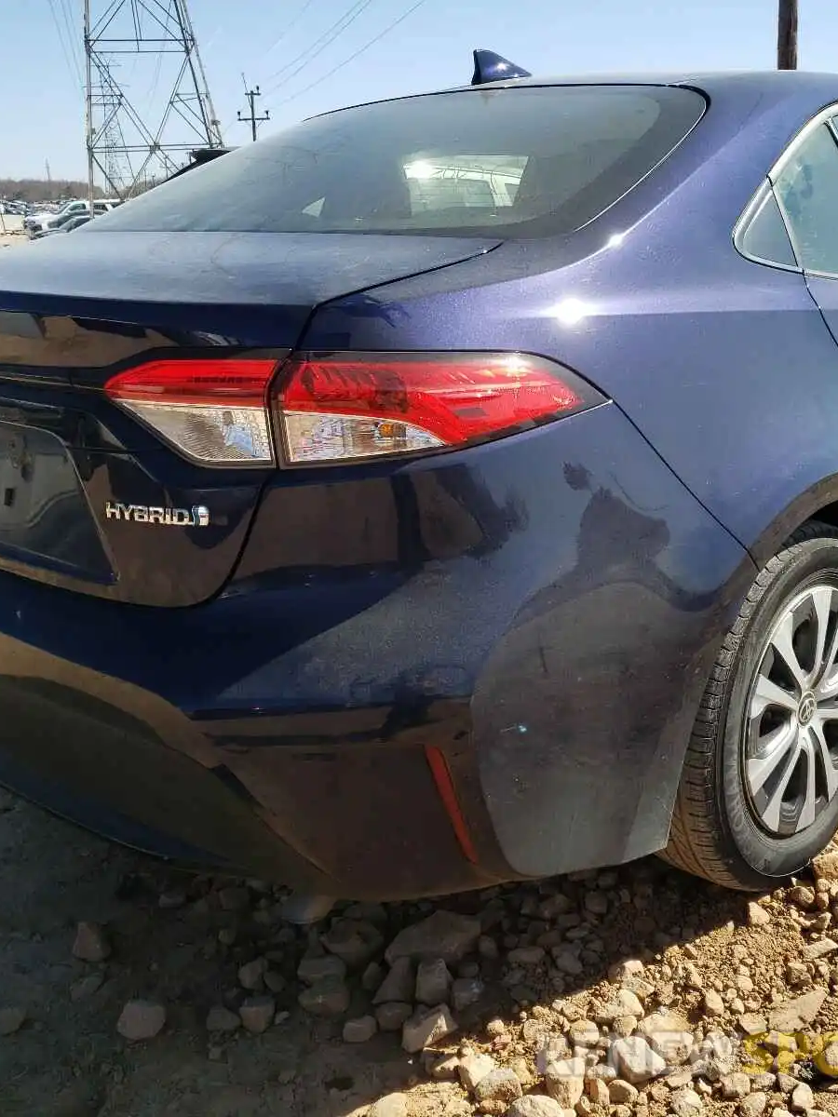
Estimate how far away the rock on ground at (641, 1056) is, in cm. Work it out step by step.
Edges: (609, 1061), (665, 1061)
Real size ≈ 9.3 cm
Apparent size = 665 − 609 = 56 px
Focal length ≈ 1120 px
Depth = focal length × real size ÷ apparent size = 1120 × 9.3 ÷ 56 = 186.0 cm
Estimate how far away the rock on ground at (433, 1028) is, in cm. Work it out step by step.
Edges: (401, 1045), (454, 1018)
Real size ≈ 10.4 cm
Apparent size = √((454 − 401)² + (1045 − 1018)²) = 59 px
Depth = focal length × real size ÷ apparent size = 1120 × 10.4 ÷ 59 = 197.4 cm
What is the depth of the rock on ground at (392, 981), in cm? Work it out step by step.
Edges: (407, 956), (388, 1003)
Real size ≈ 9.3 cm
Apparent size = √((407 − 388)² + (1003 − 956)²) = 51 px
Depth = focal length × real size ÷ apparent size = 1120 × 9.3 ÷ 51 = 204.2 cm
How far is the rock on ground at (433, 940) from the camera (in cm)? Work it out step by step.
Edges: (393, 938), (479, 937)
Real size ≈ 16.6 cm
Apparent size = √((479 − 393)² + (938 − 937)²) = 86 px
Depth = focal length × real size ÷ apparent size = 1120 × 16.6 ÷ 86 = 216.2 cm
